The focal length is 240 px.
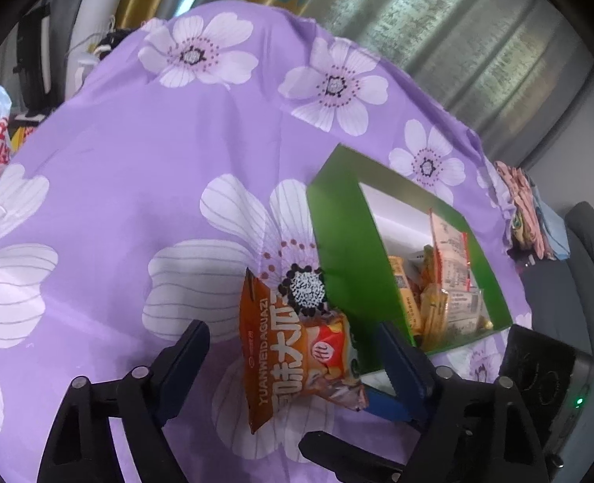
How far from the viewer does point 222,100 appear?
0.29 m

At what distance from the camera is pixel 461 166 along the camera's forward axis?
0.52 meters

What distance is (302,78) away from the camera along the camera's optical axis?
398mm

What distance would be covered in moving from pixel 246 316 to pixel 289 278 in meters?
0.08

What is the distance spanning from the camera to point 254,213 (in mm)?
204

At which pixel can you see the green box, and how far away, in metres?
[346,263], 0.180 metres

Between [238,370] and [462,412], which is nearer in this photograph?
[462,412]

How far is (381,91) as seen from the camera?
1.420 feet

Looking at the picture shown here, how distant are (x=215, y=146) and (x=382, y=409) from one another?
0.28 metres

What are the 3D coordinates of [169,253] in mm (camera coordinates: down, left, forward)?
(7, 85, 144)

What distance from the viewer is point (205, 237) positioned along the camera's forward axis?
16.8 cm

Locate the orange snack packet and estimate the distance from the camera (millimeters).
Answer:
(290, 362), 100 millimeters

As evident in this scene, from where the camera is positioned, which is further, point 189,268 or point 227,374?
point 189,268

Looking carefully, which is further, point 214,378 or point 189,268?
point 189,268

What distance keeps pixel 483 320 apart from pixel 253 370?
0.26 meters

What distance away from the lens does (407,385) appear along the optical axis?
0.07 m

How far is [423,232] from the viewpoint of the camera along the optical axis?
362 mm

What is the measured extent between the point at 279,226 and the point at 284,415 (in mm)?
153

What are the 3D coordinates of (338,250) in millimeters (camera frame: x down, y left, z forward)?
(7, -33, 192)
